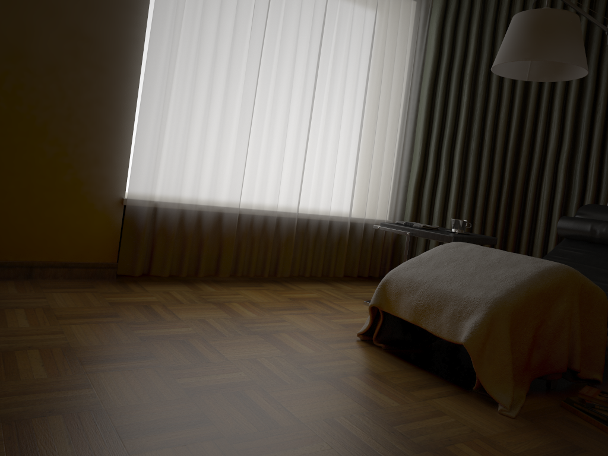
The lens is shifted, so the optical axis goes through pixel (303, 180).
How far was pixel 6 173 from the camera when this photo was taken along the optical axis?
2.72 m

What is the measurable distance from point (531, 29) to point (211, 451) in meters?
2.25

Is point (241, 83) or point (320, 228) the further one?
point (320, 228)

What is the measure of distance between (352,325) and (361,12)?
226cm

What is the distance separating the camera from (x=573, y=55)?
8.00 feet

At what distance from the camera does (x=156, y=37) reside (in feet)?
9.86

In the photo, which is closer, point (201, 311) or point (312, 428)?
point (312, 428)

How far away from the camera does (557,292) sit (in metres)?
2.12

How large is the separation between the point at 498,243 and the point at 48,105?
319cm

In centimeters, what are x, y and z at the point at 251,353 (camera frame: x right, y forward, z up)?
(-21, 212, -70)

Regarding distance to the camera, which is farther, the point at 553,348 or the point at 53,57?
the point at 53,57

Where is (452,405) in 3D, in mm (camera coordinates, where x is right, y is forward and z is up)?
(525, 1860, -796)

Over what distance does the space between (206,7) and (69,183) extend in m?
1.30

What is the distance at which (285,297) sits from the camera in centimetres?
315

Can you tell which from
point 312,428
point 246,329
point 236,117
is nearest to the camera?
point 312,428

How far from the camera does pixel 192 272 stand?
325 cm

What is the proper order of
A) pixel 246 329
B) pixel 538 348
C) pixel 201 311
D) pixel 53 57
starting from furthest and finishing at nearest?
pixel 53 57
pixel 201 311
pixel 246 329
pixel 538 348

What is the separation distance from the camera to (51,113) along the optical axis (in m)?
2.81

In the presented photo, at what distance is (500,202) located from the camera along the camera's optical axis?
13.1ft

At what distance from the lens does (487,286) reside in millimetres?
2067

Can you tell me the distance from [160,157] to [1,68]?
36.0 inches

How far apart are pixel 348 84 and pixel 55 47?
6.34 ft

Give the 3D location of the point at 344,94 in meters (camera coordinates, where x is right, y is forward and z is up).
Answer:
(0.29, 3.73, 0.61)
